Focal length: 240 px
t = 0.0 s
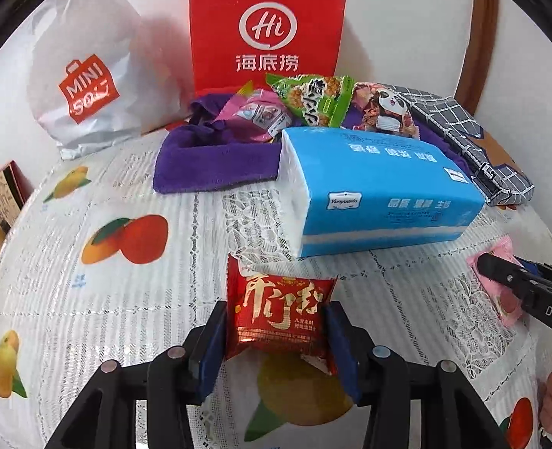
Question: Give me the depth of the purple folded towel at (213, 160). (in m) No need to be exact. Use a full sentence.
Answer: From the lens, the purple folded towel at (213, 160) is about 0.19 meters away.

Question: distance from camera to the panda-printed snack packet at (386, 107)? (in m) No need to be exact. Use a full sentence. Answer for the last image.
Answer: The camera's distance to the panda-printed snack packet at (386, 107) comes out to 0.21 meters.

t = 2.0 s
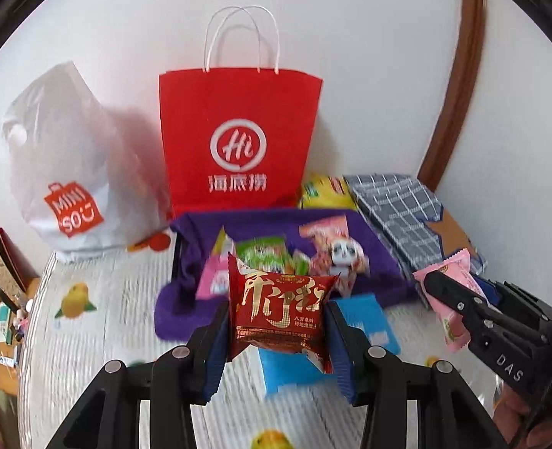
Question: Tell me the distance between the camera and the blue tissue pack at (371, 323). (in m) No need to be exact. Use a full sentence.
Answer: The blue tissue pack at (371, 323) appears at a camera distance of 0.23 meters.

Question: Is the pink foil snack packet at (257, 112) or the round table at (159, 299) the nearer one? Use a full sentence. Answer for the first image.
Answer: In the depth comparison of the pink foil snack packet at (257, 112) and the round table at (159, 299), the closer one is the round table.

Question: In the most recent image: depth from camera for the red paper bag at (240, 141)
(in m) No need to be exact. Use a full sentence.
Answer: The red paper bag at (240, 141) appears at a camera distance of 0.33 meters.

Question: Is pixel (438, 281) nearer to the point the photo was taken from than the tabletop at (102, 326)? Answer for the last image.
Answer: yes

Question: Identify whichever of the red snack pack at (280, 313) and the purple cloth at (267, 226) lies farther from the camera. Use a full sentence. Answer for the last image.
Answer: Looking at the red snack pack at (280, 313) and the purple cloth at (267, 226), the one further back is the purple cloth.

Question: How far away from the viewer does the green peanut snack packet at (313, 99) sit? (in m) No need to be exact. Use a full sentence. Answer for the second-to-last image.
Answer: The camera sees the green peanut snack packet at (313, 99) at a depth of 0.18 meters.

